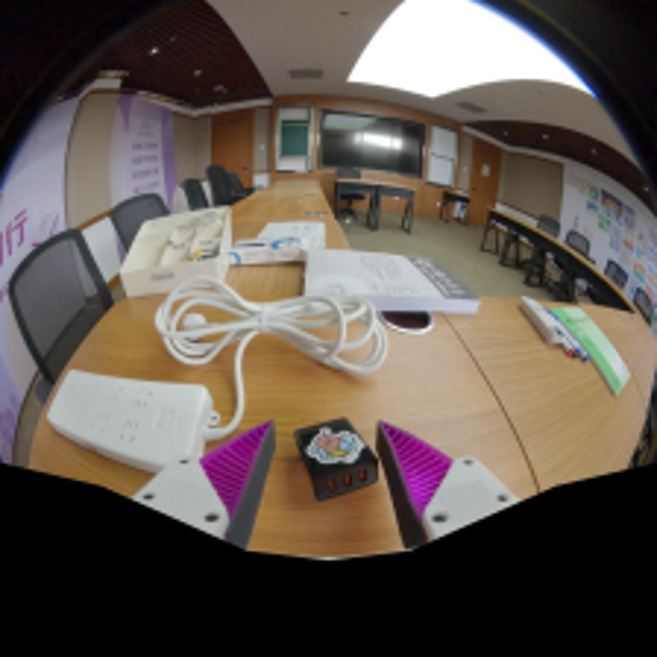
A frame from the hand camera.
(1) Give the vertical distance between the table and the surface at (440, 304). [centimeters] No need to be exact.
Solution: Approximately 2 centimetres
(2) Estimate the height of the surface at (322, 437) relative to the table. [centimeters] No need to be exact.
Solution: Approximately 3 centimetres
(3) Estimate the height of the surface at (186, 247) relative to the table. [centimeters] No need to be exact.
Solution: Approximately 6 centimetres
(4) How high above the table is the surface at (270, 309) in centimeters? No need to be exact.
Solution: Approximately 5 centimetres
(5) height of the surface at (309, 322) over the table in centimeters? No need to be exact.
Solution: Approximately 5 centimetres
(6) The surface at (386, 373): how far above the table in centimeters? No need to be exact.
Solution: Approximately 0 centimetres
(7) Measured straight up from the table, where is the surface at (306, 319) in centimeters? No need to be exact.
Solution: Approximately 4 centimetres
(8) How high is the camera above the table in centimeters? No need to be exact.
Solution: Approximately 19 centimetres
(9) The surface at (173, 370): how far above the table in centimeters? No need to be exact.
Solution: Approximately 0 centimetres
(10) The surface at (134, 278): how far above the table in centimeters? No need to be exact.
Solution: Approximately 3 centimetres
